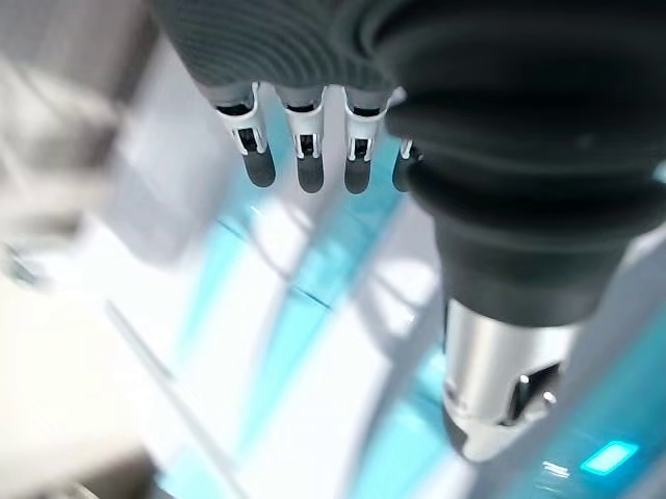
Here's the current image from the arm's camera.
Question: How far is the spot at pixel column 208, row 171 from where the picture was taken? Tell me briefly.
Answer: Estimated at 26.9 centimeters.

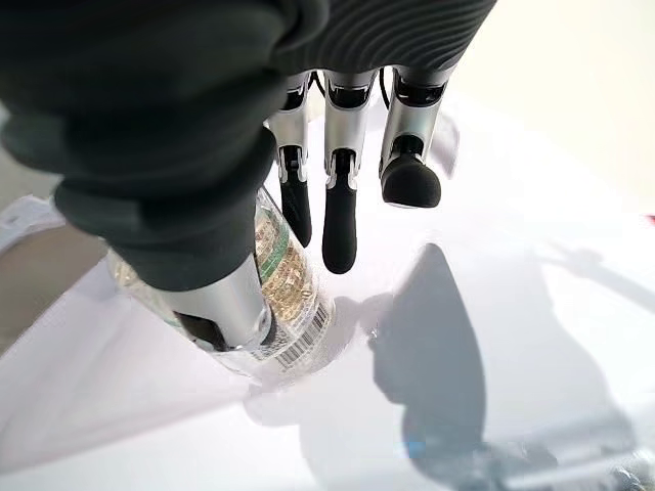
Question: How far is the spot at pixel column 293, row 284 from where the picture was taken? Tell me briefly.
Answer: Estimated at 11.3 centimeters.

